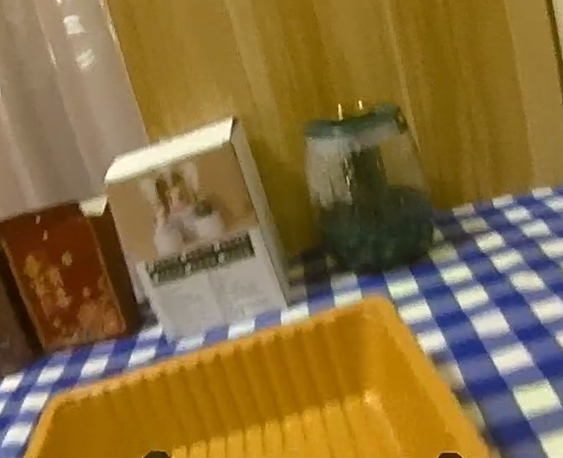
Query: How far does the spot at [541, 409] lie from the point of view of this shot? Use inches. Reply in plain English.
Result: In this image, the depth of the spot at [541, 409] is roughly 14.7 inches.
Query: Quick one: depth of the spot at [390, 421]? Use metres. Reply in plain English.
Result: The spot at [390, 421] lies at roughly 0.406 metres from the camera.
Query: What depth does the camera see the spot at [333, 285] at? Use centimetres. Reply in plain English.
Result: The distance between the lens and the spot at [333, 285] is 64.8 centimetres.
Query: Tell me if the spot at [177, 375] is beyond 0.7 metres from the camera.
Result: No.
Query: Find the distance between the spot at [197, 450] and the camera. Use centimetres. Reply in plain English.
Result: From the lens, the spot at [197, 450] is about 44.1 centimetres away.
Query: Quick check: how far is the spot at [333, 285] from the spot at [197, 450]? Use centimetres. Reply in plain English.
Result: The estimated distance from the spot at [197, 450] to the spot at [333, 285] is 26.1 centimetres.
